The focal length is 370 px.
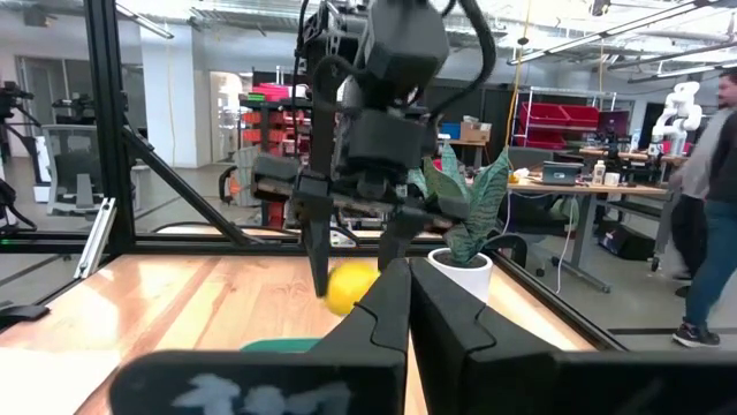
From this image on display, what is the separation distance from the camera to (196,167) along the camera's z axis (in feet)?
17.20

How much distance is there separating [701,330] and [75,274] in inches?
112.21

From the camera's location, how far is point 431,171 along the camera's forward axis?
1.594ft

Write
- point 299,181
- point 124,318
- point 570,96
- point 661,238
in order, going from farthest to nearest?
point 570,96 > point 661,238 > point 124,318 > point 299,181

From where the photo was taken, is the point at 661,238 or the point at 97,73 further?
the point at 661,238

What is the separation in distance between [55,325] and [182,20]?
18.206 feet

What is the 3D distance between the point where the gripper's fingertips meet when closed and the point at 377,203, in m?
0.20

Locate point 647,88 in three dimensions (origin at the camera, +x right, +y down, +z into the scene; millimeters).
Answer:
(3710, -1615, 4932)

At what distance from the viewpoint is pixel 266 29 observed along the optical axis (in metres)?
4.96

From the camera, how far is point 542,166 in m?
2.52

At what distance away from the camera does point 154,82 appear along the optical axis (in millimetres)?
5011

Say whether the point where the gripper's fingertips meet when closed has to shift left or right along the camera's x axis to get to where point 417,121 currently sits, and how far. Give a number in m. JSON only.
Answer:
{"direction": "right", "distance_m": 0.026}

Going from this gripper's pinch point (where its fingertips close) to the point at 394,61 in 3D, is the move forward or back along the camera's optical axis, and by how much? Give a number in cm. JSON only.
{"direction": "forward", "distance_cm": 15.6}

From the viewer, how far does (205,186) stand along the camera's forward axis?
4528 millimetres

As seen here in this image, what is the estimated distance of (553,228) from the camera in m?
3.01

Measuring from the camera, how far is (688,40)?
4.72 meters

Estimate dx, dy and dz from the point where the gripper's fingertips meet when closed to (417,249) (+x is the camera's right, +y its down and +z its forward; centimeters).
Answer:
(8.7, 6.5, 66.0)

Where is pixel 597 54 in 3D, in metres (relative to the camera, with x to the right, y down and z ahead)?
(2.984, -2.028, 4.857)

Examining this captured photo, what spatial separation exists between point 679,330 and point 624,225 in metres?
1.59

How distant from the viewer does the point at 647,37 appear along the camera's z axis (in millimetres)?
4725

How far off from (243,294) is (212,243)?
207 millimetres

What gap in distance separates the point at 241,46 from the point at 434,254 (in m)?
5.34

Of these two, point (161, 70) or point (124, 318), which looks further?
point (161, 70)

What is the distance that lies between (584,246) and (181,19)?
17.690ft

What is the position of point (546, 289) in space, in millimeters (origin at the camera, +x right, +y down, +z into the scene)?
(283, 130, 596)

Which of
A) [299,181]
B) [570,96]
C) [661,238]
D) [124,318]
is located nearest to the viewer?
[299,181]

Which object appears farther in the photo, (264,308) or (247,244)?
(247,244)
